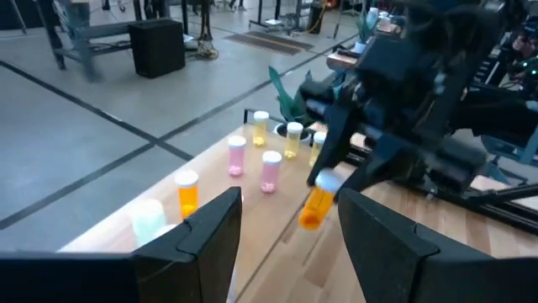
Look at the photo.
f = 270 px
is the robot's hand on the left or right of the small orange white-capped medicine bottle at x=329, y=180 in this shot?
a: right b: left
b

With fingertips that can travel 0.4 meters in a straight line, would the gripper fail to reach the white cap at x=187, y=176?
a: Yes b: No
b

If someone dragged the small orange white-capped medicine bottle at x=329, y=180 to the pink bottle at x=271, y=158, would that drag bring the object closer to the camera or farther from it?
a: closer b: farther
b

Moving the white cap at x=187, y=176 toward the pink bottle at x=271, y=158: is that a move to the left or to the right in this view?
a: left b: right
b

